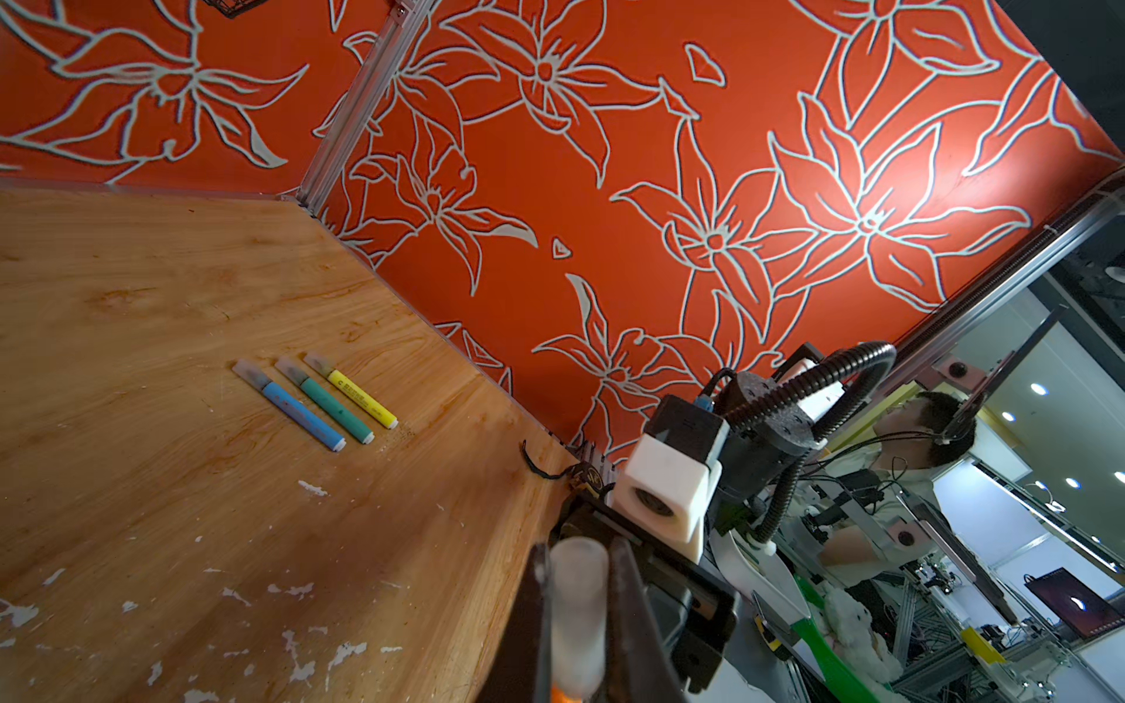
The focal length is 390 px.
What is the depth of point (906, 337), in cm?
70.3
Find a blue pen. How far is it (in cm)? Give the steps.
Location: (252, 374)
Endpoints: (236, 362), (342, 447)
Apparent size = √((342 - 236)² + (447 - 362)²) = 136 px
Actual size ≈ 13.9 cm
Depth = focal length · actual size / apparent size = 390 · 13.9 / 136 = 39.9 cm
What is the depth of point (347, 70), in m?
0.669
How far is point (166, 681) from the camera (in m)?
0.248
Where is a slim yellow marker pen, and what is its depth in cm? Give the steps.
Location: (314, 359)
Endpoints: (306, 352), (396, 425)
Apparent size = √((396 - 306)² + (425 - 352)²) = 116 px
Actual size ≈ 14.0 cm
Depth = focal length · actual size / apparent size = 390 · 14.0 / 116 = 47.1 cm
